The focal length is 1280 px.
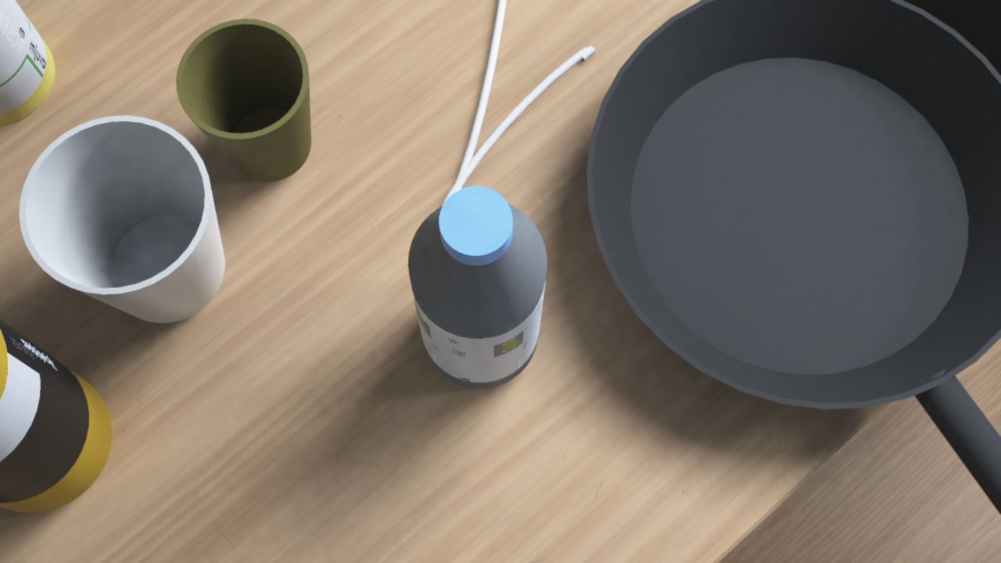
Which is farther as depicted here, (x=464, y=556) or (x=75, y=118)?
(x=75, y=118)

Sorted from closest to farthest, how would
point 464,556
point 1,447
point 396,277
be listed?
point 1,447
point 464,556
point 396,277

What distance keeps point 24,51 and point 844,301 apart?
0.46 m

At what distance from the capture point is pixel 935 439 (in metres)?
1.36

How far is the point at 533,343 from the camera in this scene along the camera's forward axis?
65.1 centimetres

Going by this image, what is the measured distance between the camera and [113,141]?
62.8cm

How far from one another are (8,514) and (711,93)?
0.44 metres

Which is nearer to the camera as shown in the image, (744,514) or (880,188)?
(744,514)

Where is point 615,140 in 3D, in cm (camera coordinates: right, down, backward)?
(6.2, -7.6, -68.7)

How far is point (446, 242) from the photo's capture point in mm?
515

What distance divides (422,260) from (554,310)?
0.15 metres

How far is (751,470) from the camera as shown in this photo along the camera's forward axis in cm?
66.4

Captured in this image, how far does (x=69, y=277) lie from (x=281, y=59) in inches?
6.22

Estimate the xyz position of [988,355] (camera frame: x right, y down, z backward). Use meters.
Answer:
(0.529, 0.080, -1.383)

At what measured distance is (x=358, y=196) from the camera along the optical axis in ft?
2.32

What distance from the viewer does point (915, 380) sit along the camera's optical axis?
2.098ft

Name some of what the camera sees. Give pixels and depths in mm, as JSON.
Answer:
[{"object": "bottle", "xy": [478, 288], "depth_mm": 542}]

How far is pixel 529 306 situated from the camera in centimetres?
56.5
